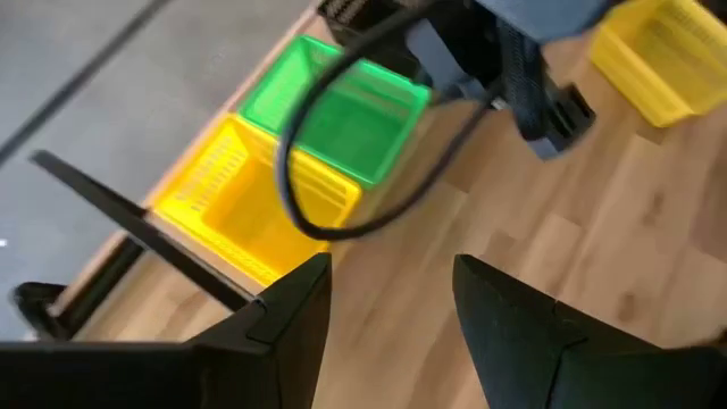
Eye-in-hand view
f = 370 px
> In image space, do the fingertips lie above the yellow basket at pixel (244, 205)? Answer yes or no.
no
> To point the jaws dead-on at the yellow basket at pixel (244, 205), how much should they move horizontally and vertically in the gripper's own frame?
left 0.137 m, down 0.072 m
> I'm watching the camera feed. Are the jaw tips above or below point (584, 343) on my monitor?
above
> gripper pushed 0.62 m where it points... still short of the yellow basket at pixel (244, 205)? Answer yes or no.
no
